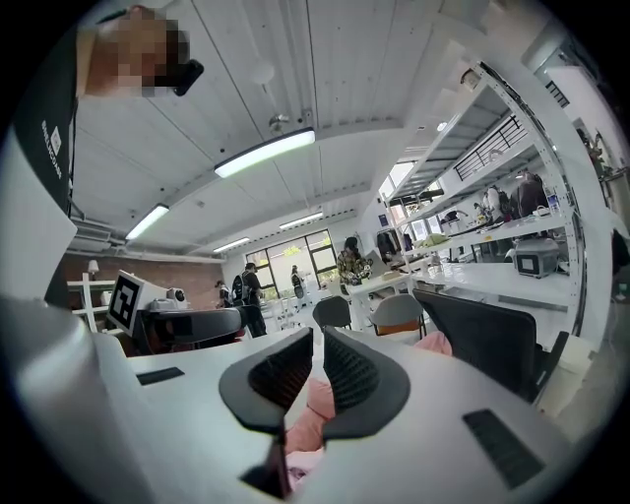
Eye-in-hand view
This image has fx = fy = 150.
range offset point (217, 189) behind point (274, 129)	1.16 m
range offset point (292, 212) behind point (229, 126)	2.67 m
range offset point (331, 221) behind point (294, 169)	3.12 m
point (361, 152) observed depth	2.55 m
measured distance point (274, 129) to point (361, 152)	2.01 m
